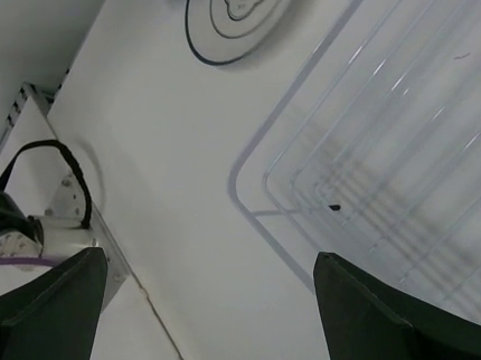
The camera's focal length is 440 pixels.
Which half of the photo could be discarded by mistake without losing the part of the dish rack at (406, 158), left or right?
left

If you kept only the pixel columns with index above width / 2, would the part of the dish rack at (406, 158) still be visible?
yes

